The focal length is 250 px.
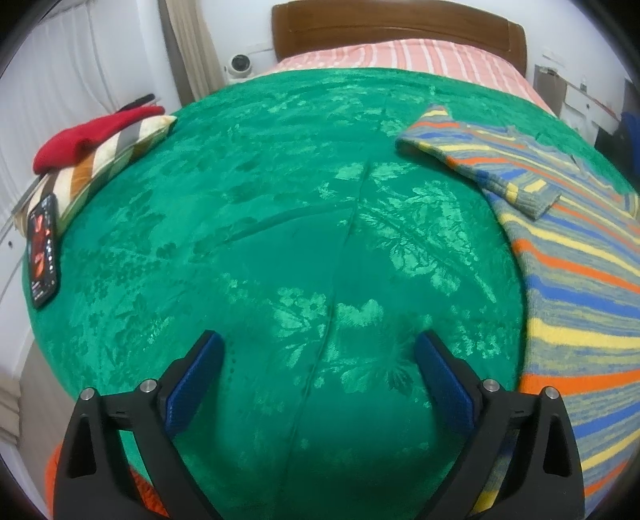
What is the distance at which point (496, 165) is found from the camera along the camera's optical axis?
0.554ft

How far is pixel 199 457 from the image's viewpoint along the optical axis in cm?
7.2

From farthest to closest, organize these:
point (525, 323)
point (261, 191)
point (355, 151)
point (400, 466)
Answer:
1. point (355, 151)
2. point (261, 191)
3. point (525, 323)
4. point (400, 466)

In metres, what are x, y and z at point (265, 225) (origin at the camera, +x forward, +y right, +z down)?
(0.153, -0.034, -0.025)

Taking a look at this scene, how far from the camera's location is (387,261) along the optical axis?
0.415ft

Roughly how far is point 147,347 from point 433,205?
19.5cm

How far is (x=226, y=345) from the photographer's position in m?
0.10

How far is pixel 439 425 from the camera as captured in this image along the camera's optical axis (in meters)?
0.07

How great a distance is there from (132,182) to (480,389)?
381mm

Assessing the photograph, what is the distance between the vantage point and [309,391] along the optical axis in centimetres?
9.0

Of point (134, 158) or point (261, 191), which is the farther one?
point (134, 158)

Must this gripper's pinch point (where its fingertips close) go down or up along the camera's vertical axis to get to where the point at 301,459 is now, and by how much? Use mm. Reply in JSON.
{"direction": "down", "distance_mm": 39}

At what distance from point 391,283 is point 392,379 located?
4.7 cm

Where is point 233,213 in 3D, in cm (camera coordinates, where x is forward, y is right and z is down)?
(16.7, -6.1, -3.7)

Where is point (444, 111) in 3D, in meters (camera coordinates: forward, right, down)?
(0.243, 0.160, -0.195)

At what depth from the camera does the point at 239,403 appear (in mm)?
88

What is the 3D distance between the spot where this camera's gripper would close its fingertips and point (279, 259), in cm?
4.4

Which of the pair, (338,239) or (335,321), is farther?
(338,239)

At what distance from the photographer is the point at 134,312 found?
11.7 centimetres

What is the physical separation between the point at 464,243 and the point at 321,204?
9.5 centimetres

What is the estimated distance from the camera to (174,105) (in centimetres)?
149.3

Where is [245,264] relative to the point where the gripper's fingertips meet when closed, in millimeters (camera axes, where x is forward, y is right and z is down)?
(4, -41, -35)

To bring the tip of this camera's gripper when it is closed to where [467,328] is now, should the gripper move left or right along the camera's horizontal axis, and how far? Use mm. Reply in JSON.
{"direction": "right", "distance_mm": 69}

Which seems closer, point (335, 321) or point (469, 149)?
point (335, 321)

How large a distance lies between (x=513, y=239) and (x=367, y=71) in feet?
2.85

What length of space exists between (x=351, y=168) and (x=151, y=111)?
478 mm

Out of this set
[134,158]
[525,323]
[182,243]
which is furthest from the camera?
[134,158]
